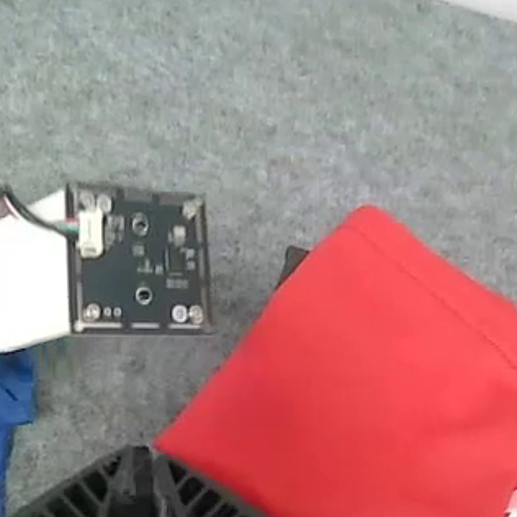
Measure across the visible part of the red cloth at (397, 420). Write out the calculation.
Actual size ≈ 13.2 cm
Edges: (259, 322), (507, 498)
Apparent size = √((507 - 259)² + (498 - 322)²) = 304 px
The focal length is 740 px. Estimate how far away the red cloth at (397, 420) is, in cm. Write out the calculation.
Distance = focal length · actual size / apparent size = 740 · 13.2 / 304 = 32.1 cm
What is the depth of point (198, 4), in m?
0.455
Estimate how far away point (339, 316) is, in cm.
33.8
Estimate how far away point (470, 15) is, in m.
0.526
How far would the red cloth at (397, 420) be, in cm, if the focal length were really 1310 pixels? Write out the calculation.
Distance = focal length · actual size / apparent size = 1310 · 13.2 / 304 = 56.9 cm
